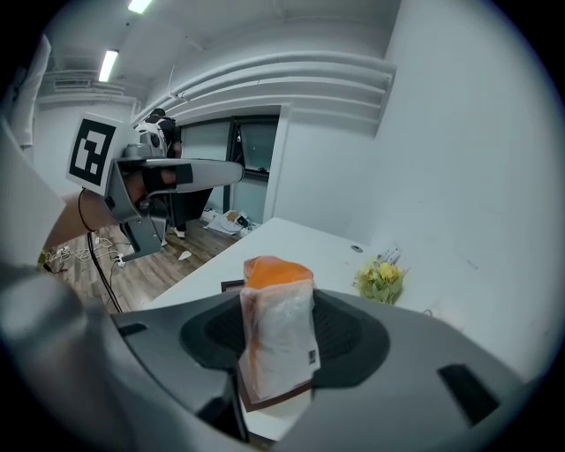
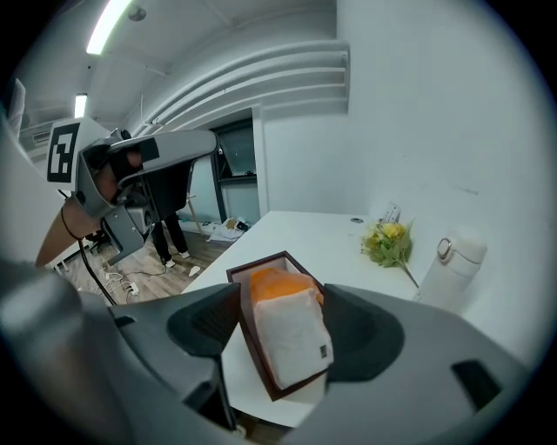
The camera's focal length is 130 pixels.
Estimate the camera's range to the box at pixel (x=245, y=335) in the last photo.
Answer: Somewhere near 12 cm.
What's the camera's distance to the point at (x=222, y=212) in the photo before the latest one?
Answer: Its depth is about 213 cm.
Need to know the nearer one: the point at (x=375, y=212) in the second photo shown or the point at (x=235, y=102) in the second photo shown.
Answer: It looks like the point at (x=375, y=212) in the second photo shown is nearer.
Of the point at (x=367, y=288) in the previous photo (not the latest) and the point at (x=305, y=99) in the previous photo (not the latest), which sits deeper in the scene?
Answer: That would be the point at (x=305, y=99) in the previous photo (not the latest).
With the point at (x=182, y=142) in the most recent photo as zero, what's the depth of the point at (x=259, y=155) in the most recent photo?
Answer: I'd say 126 cm.
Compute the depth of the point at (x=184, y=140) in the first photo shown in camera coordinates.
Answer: Looks like 200 cm.
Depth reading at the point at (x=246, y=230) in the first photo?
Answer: Around 186 cm.
